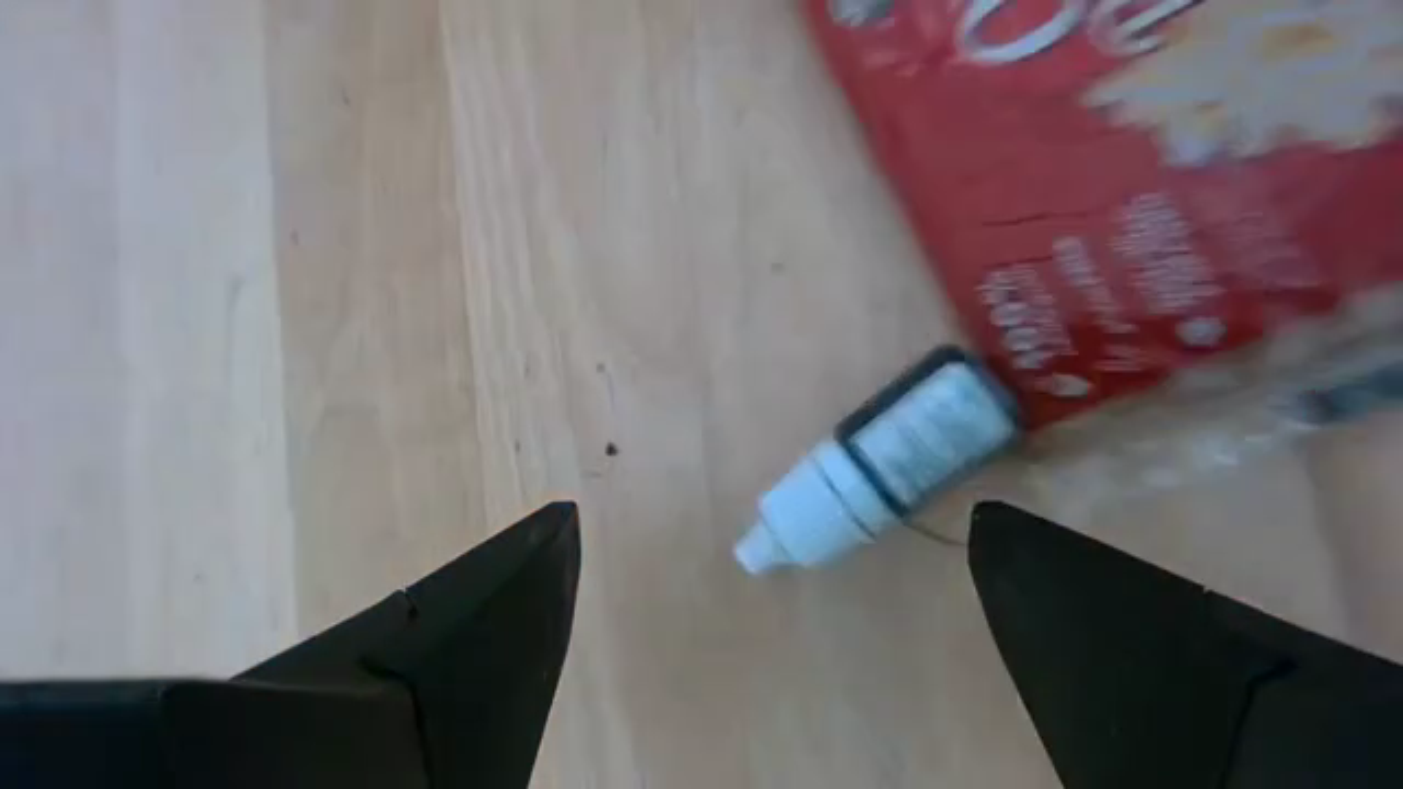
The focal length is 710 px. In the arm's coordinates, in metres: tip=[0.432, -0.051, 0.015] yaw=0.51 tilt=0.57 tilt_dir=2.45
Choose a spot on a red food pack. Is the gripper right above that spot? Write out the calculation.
Red food pack: at (1119, 178)
Spot straight below the gripper: (777, 526)
Gap right in the picture ~ 0.052 m
Gap up in the picture ~ 0.050 m
Picture right, in the arm's axes = (cos(yaw), sin(yaw)) = (cos(0.51), sin(0.51)) = (0.873, 0.488)
Picture up, in the arm's axes = (-sin(yaw), cos(yaw)) = (-0.488, 0.873)
Move = gap right * picture right + gap up * picture up = 0.052 * (0.873, 0.488) + 0.050 * (-0.488, 0.873) = (0.021, 0.069) m
New position = tip + move = (0.432, -0.051) + (0.021, 0.069) = (0.453, 0.018) m
Length of the move = sqrt(0.021**2 + 0.069**2) = 0.072 m
Lined up (within 0.02 m)? 0.072 >= 0.02, so no
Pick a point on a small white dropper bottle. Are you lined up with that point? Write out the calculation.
Small white dropper bottle: at (880, 459)
Spot straight below the gripper: (777, 526)
Gap right in the picture ~ 0.016 m
Gap up in the picture ~ 0.010 m
Picture right, in the arm's axes = (cos(yaw), sin(yaw)) = (cos(0.51), sin(0.51)) = (0.873, 0.488)
Picture up, in the arm's axes = (-sin(yaw), cos(yaw)) = (-0.488, 0.873)
Move = gap right * picture right + gap up * picture up = 0.016 * (0.873, 0.488) + 0.010 * (-0.488, 0.873) = (0.009, 0.017) m
New position = tip + move = (0.432, -0.051) + (0.009, 0.017) = (0.441, -0.034) m
Length of the move = sqrt(0.009**2 + 0.017**2) = 0.019 m
Lined up (within 0.02 m)? 0.019 < 0.02, so yes
